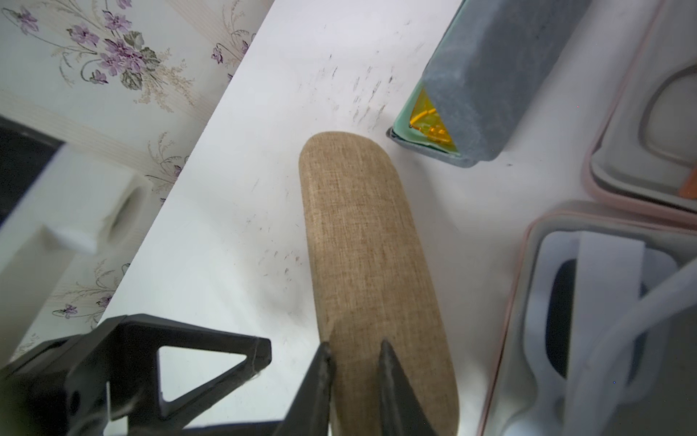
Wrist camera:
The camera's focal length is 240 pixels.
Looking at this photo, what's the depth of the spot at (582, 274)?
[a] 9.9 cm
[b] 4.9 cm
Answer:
a
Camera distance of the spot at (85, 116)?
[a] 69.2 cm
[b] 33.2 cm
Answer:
b
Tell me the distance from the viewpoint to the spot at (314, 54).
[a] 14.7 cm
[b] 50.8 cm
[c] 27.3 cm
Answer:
c
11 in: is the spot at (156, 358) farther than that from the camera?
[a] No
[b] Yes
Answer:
a
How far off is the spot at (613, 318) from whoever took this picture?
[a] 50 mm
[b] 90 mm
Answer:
b
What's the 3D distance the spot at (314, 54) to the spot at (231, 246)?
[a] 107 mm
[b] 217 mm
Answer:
b
